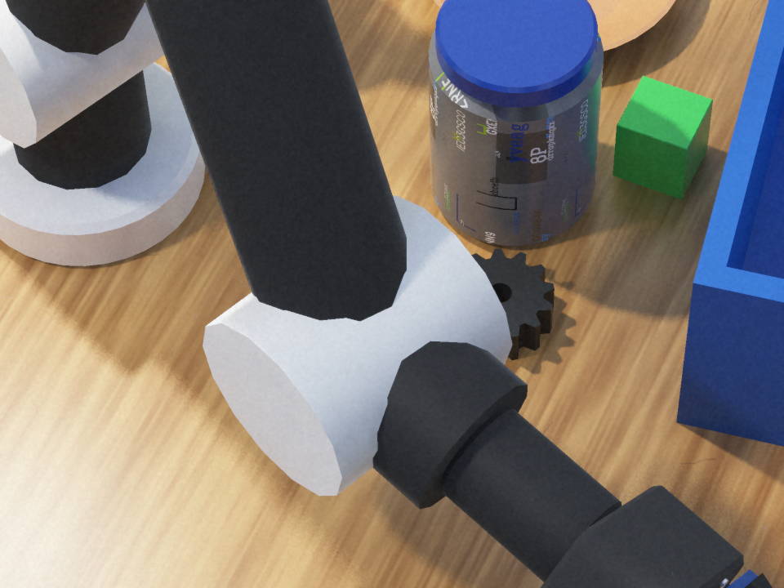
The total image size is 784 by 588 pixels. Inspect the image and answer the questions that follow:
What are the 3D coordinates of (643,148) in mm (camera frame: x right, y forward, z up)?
(129, 1420, 75)

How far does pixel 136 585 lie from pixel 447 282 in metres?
0.234

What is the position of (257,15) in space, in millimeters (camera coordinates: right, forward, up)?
(-54, 1120, 112)

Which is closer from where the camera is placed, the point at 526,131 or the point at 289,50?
the point at 289,50

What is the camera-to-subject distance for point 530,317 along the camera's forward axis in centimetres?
137.5

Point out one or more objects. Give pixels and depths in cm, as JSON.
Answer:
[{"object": "block", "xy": [662, 137], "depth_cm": 140.9}]

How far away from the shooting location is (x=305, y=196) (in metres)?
1.158

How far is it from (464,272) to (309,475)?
11.4cm

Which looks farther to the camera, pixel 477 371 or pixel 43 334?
pixel 43 334

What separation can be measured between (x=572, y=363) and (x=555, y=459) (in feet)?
0.638

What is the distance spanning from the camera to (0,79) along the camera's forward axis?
1.314m

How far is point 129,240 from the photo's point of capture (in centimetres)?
141.1

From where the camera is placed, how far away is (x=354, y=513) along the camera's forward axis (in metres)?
1.338

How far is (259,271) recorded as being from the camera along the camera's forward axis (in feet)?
3.896

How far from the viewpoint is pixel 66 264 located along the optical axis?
1.419 meters

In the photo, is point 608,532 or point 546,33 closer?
point 608,532

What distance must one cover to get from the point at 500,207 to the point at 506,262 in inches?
1.11

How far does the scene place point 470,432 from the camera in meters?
1.191
